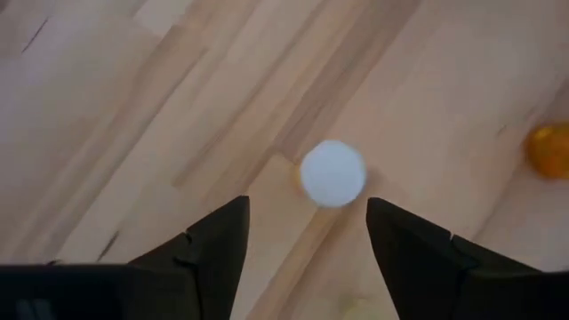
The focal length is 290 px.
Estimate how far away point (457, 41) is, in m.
0.188
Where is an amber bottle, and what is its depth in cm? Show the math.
Pixel: (549, 148)
Endpoints: (546, 124), (546, 178)
Apparent size = 178 − 124 = 54 px
Physical size ≈ 3.5 cm
Distance = focal length × physical size / apparent size = 290 × 3.5 / 54 = 18.8 cm
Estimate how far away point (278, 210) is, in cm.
17.4
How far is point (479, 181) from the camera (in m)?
0.184
